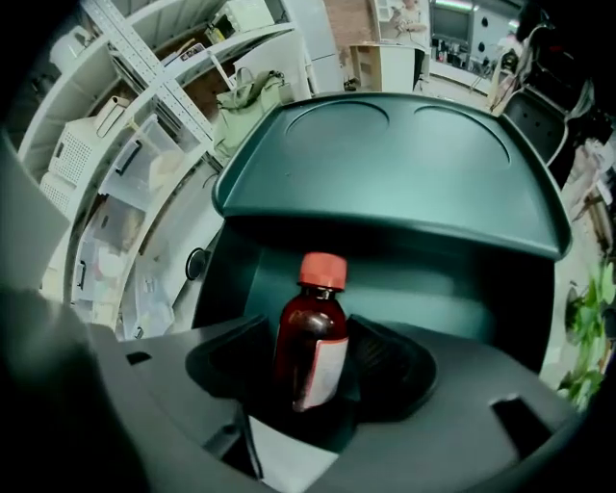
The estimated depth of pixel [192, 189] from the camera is 118 cm.
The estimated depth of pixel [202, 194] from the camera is 120 cm.
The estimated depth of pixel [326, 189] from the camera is 7 cm.
